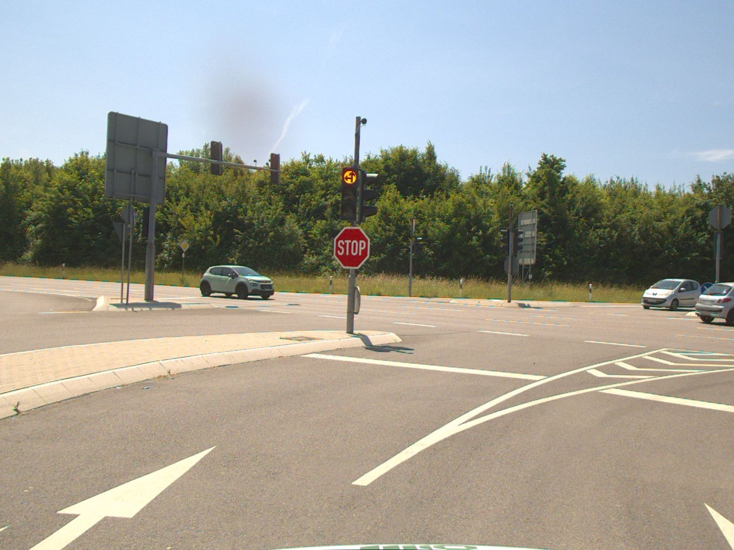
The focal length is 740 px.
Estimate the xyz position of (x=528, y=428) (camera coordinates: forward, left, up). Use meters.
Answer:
(7.48, -1.64, -1.48)

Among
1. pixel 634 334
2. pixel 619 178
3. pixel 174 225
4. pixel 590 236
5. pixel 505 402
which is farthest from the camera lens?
pixel 619 178

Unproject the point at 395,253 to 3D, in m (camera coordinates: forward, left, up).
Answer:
(59.85, -2.30, 1.66)

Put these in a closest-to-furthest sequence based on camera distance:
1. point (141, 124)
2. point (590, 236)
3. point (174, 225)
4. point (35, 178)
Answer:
point (141, 124) → point (590, 236) → point (174, 225) → point (35, 178)

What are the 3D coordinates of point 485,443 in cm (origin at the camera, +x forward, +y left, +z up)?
(667, -107, -145)

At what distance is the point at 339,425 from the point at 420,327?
13.7 meters

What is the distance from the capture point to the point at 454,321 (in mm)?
23907

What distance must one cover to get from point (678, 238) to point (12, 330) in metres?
55.3

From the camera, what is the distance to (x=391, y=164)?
226 feet

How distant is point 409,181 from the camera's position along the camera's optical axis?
68590 mm

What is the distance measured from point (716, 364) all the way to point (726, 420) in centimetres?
644

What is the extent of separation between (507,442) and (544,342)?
1154cm

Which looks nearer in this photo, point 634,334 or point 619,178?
point 634,334

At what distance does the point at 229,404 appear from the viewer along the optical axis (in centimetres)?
834

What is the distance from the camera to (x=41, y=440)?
6502 mm

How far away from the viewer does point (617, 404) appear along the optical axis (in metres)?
9.27

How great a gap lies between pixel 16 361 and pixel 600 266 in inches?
2216

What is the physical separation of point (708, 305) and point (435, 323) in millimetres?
10159

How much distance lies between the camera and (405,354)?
46.2ft

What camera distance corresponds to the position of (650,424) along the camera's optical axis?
316 inches

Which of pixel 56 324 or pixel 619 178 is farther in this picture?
pixel 619 178

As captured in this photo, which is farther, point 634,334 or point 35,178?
point 35,178

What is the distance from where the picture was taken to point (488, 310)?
98.5 ft
